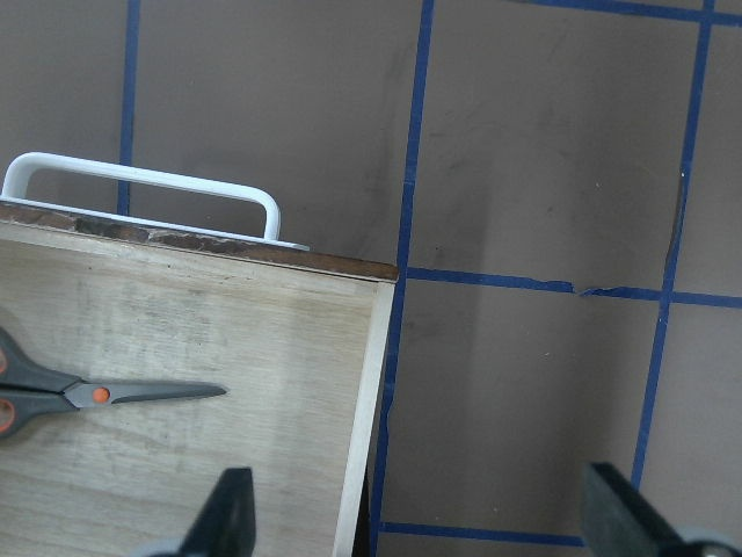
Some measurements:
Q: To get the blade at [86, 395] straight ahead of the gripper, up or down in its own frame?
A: down
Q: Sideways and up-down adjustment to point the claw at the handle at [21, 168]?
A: left by 22.7cm, up by 11.0cm
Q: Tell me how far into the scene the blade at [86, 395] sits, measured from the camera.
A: 33.6cm
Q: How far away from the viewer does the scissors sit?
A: 33.5cm
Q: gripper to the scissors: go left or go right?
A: left
